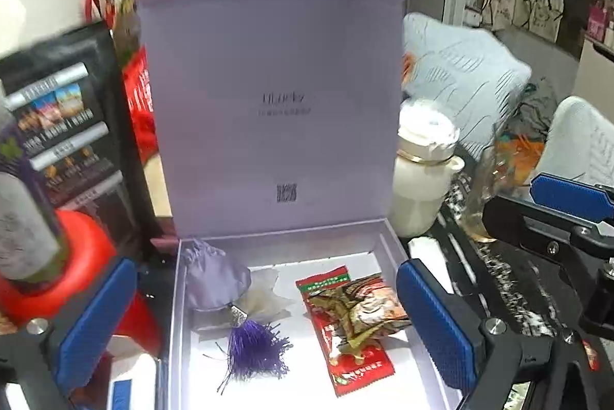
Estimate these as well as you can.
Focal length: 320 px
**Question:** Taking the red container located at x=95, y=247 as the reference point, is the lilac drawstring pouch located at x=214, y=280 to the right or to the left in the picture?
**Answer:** right

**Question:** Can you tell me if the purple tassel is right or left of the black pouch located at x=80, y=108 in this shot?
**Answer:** right

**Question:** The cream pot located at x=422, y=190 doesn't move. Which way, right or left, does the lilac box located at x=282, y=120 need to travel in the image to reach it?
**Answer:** right

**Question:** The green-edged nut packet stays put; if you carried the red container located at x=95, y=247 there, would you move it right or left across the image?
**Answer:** right

